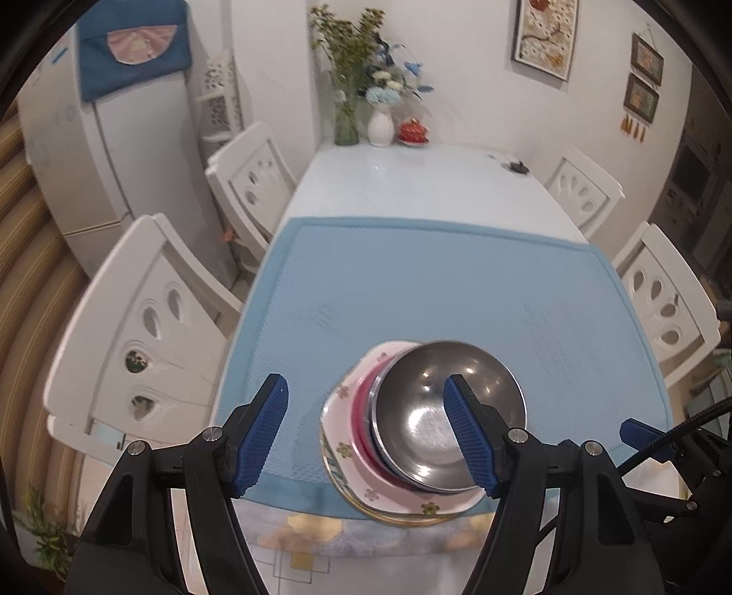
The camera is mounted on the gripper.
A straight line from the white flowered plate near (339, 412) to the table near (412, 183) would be 0.61 m long.
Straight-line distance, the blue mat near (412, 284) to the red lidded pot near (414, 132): 0.71 m.
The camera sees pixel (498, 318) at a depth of 0.39 m.
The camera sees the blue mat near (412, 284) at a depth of 0.43 m.
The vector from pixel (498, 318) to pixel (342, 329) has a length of 0.23 m.
